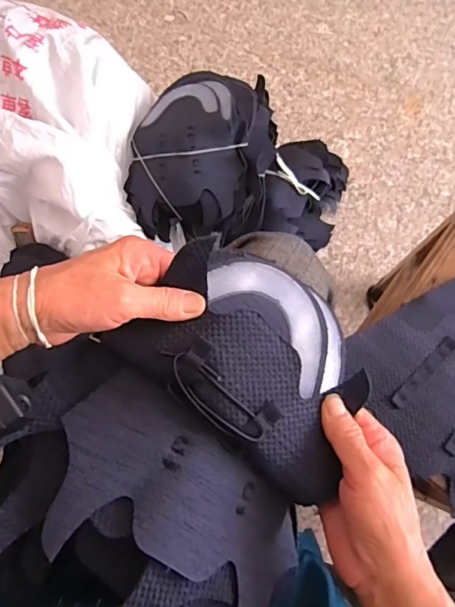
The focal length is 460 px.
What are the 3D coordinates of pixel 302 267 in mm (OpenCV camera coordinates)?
(69, -33, 421)

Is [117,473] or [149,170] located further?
[149,170]

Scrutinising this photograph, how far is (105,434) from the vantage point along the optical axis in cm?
31.5

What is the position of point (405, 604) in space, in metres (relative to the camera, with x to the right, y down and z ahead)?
(0.106, 0.179, 0.271)

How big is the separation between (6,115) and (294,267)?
0.530 m

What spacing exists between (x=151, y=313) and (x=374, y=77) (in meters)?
0.968

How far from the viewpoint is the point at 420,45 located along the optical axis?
1.049 meters

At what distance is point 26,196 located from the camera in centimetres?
76.3

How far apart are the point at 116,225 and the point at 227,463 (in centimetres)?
53.2

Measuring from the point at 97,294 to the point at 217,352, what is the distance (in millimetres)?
86

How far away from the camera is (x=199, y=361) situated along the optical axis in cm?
30.2

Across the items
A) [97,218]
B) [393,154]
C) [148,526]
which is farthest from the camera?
[393,154]

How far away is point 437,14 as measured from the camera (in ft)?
3.528

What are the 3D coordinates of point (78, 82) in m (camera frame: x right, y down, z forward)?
(-0.234, -0.348, 0.718)

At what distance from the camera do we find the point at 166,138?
0.736 metres

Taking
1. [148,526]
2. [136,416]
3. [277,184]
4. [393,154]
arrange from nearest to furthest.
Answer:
[148,526]
[136,416]
[277,184]
[393,154]

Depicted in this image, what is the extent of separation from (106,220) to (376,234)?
53.6 cm

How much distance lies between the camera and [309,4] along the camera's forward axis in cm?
107.2

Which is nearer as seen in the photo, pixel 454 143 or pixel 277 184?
pixel 277 184

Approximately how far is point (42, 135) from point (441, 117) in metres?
0.830

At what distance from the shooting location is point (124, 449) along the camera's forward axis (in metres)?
0.311

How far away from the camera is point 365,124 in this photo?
994 millimetres
